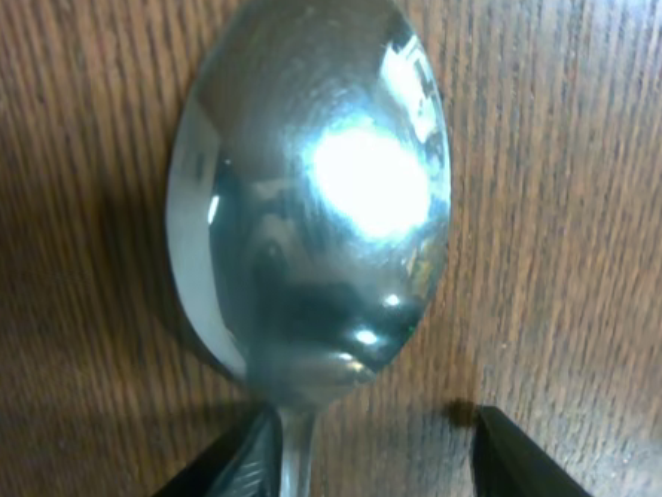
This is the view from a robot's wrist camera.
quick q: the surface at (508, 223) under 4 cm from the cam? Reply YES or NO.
NO
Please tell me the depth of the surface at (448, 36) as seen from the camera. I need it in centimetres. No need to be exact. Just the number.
7
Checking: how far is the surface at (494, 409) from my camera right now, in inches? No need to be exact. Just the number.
3
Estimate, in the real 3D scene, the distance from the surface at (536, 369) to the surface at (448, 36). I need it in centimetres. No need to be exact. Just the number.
7
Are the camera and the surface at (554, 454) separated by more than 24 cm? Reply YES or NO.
NO
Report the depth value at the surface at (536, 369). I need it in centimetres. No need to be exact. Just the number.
9
